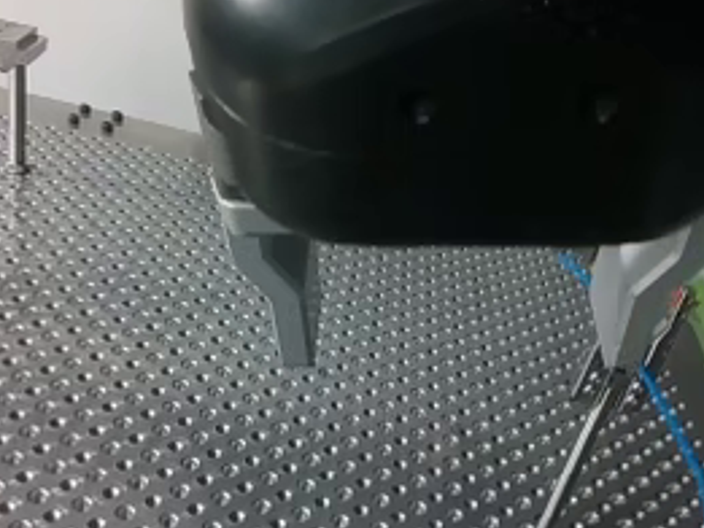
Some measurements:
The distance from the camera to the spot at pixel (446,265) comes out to 0.675 m.
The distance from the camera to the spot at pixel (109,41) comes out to 1.223 m.
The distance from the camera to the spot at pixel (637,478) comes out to 0.484 m.
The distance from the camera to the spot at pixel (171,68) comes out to 1.238 m.
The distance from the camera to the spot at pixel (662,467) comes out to 0.501 m.
